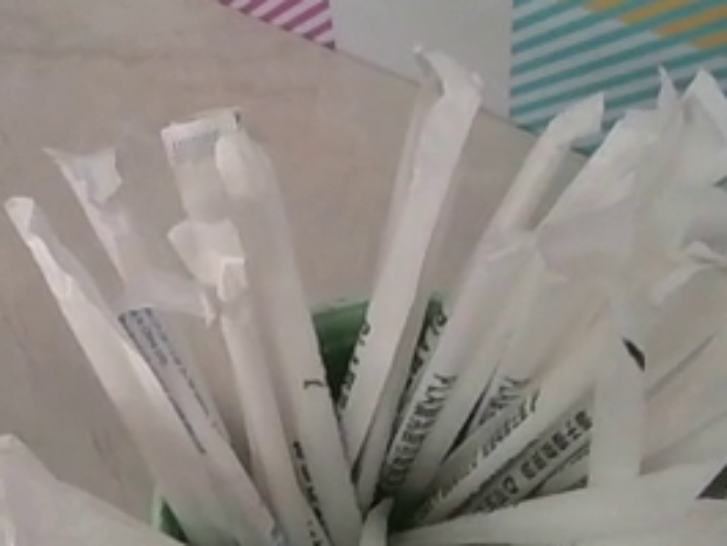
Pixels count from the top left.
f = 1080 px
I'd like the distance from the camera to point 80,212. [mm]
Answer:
470 mm
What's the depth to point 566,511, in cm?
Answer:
19.8 cm
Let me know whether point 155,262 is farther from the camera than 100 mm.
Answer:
Yes
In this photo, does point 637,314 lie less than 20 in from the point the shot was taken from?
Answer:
Yes
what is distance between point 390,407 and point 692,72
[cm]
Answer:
20.4 cm
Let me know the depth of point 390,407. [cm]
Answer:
24.4 cm
